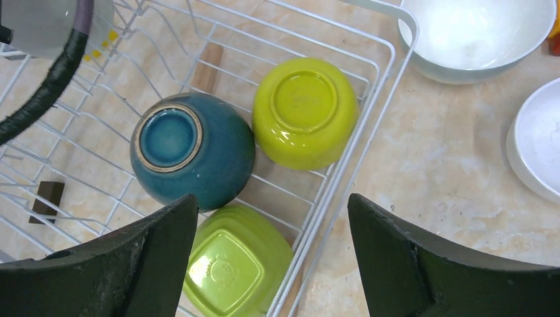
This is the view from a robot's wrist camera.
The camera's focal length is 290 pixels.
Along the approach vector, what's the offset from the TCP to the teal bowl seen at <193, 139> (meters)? I'd say 0.096 meters.
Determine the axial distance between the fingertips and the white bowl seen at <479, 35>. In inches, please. 7.9 inches or so.
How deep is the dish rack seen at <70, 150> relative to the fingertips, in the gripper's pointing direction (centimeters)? It's 20.8 centimeters.
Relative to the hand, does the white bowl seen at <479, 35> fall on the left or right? I'd say right.
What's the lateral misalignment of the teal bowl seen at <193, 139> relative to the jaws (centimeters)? Probably 7.2 centimeters left.
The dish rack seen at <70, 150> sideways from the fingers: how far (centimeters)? Roughly 31.2 centimeters left for the dish rack seen at <70, 150>.
